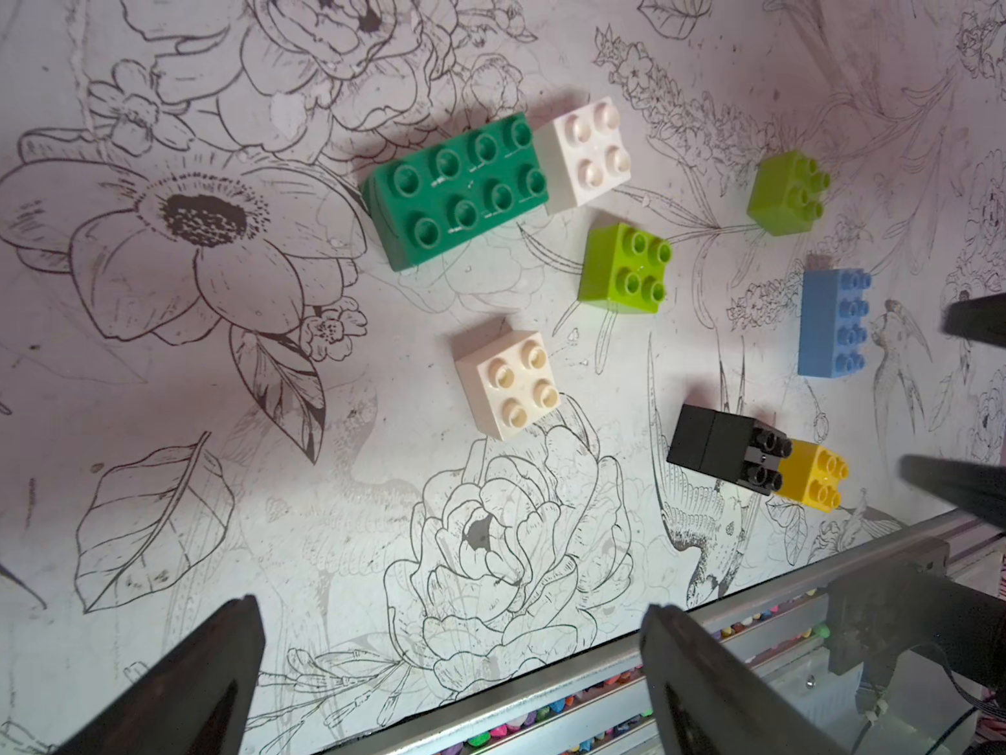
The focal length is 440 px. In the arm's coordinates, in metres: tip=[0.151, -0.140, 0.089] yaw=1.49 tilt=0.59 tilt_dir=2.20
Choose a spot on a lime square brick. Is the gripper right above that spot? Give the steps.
Lime square brick: pixel (628, 257)
Spot straight below the gripper: (360, 502)
Error right in the picture ~ 0.114 m
Error up in the picture ~ 0.091 m
Picture right, in the arm's axes = (cos(yaw), sin(yaw)) = (cos(1.49), sin(1.49)) = (0.081, 0.997)
Picture up, in the arm's axes = (-sin(yaw), cos(yaw)) = (-0.997, 0.081)
Move = error right * picture right + error up * picture up = 0.114 * (0.081, 0.997) + 0.091 * (-0.997, 0.081) = (-0.081, 0.121) m
New position = tip + move = (0.151, -0.140) + (-0.081, 0.121) = (0.070, -0.019) m
Length of the move = sqrt((-0.081)**2 + 0.121**2) = 0.146 m
Lined up (within 0.02 m)? 0.146 >= 0.02, so no
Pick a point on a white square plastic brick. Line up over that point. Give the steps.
White square plastic brick: pixel (586, 160)
Spot straight below the gripper: (360, 502)
Error right in the picture ~ 0.088 m
Error up in the picture ~ 0.125 m
Picture right, in the arm's axes = (cos(yaw), sin(yaw)) = (cos(1.49), sin(1.49)) = (0.081, 0.997)
Picture up, in the arm's axes = (-sin(yaw), cos(yaw)) = (-0.997, 0.081)
Move = error right * picture right + error up * picture up = 0.088 * (0.081, 0.997) + 0.125 * (-0.997, 0.081) = (-0.117, 0.098) m
New position = tip + move = (0.151, -0.140) + (-0.117, 0.098) = (0.034, -0.042) m
Length of the move = sqrt((-0.117)**2 + 0.098**2) = 0.153 m
Lined up before the move (within 0.02 m)? 0.153 >= 0.02, so no
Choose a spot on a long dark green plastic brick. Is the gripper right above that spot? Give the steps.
Long dark green plastic brick: pixel (447, 192)
Spot straight below the gripper: (360, 502)
Error right in the picture ~ 0.028 m
Error up in the picture ~ 0.106 m
Picture right, in the arm's axes = (cos(yaw), sin(yaw)) = (cos(1.49), sin(1.49)) = (0.081, 0.997)
Picture up, in the arm's axes = (-sin(yaw), cos(yaw)) = (-0.997, 0.081)
Move = error right * picture right + error up * picture up = 0.028 * (0.081, 0.997) + 0.106 * (-0.997, 0.081) = (-0.103, 0.037) m
New position = tip + move = (0.151, -0.140) + (-0.103, 0.037) = (0.048, -0.103) m
Length of the move = sqrt((-0.103)**2 + 0.037**2) = 0.109 m
Lined up (within 0.02 m)? 0.109 >= 0.02, so no
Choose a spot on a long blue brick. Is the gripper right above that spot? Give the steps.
Long blue brick: pixel (832, 303)
Spot straight below the gripper: (360, 502)
Error right in the picture ~ 0.293 m
Error up in the picture ~ 0.077 m
Picture right, in the arm's axes = (cos(yaw), sin(yaw)) = (cos(1.49), sin(1.49)) = (0.081, 0.997)
Picture up, in the arm's axes = (-sin(yaw), cos(yaw)) = (-0.997, 0.081)
Move = error right * picture right + error up * picture up = 0.293 * (0.081, 0.997) + 0.077 * (-0.997, 0.081) = (-0.053, 0.298) m
New position = tip + move = (0.151, -0.140) + (-0.053, 0.298) = (0.098, 0.158) m
Length of the move = sqrt((-0.053)**2 + 0.298**2) = 0.303 m
Lined up (within 0.02 m)? 0.303 >= 0.02, so no
